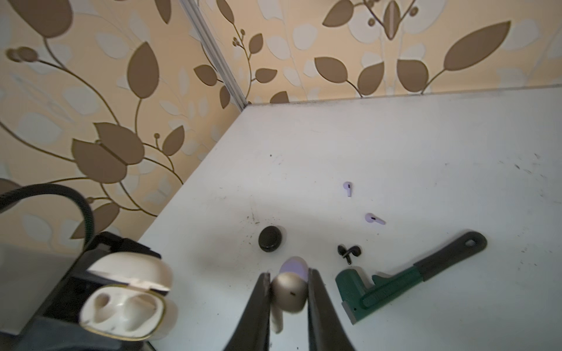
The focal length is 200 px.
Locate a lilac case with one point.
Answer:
[293, 263]

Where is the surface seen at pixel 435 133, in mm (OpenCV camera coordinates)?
(325, -76, 435)

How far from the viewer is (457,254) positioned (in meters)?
0.279

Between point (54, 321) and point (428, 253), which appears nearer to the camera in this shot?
point (54, 321)

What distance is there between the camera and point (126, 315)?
11.4 centimetres

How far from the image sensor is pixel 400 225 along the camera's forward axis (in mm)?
341

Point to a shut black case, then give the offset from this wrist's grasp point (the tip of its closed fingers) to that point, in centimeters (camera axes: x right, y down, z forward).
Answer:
[271, 240], offset (-3.2, 7.9, 29.5)

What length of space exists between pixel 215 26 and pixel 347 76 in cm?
48.6

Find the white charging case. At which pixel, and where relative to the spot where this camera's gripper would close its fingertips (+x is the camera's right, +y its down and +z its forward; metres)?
[121,306], offset (-0.099, 0.026, 0.024)

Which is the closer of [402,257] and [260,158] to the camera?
[402,257]

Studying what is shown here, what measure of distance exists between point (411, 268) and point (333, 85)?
1.757 ft

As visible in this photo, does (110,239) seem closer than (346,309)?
Yes

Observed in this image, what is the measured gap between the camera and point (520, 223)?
0.287m

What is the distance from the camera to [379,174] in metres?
0.418

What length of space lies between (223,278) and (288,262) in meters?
0.146

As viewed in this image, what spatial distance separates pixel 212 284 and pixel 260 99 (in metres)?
0.668

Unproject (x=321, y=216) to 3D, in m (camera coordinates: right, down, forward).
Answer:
(0.068, 0.089, 0.403)

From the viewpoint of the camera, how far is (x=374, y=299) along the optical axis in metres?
0.278

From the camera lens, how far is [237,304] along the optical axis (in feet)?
1.158

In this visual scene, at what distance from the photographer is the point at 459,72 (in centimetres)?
48.2
